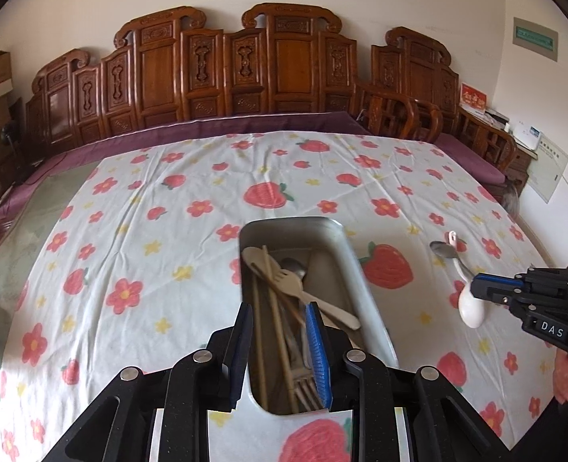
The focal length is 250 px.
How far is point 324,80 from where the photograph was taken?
3.666ft

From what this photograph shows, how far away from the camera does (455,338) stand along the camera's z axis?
22.9 cm

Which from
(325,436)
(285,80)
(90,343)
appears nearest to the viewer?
(325,436)

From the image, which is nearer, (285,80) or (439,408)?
(439,408)

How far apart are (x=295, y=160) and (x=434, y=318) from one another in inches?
15.99

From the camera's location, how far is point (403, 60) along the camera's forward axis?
107.7 centimetres

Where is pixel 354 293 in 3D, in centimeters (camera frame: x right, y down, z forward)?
(7.8, 6.8, 25.8)

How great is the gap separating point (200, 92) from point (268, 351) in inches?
48.97

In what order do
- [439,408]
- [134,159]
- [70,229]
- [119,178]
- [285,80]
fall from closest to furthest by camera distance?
1. [439,408]
2. [70,229]
3. [119,178]
4. [134,159]
5. [285,80]

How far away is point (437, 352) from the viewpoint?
0.218 meters

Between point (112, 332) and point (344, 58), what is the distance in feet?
4.769

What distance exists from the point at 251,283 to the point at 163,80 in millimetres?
1245

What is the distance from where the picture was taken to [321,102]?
3.876 ft

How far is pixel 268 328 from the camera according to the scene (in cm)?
24.2

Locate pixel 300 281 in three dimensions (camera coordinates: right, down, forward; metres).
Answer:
(0.017, 0.054, 0.260)

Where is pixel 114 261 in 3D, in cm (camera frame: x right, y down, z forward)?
(-24.7, 4.1, 29.5)

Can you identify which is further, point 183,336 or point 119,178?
point 119,178

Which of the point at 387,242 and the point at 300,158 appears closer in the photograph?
the point at 387,242

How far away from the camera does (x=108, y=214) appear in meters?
0.375

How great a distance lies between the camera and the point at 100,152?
34.64 inches

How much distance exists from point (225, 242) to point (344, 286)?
16.9cm

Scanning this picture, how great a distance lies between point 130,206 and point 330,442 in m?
0.465

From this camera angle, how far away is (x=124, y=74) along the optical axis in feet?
2.982
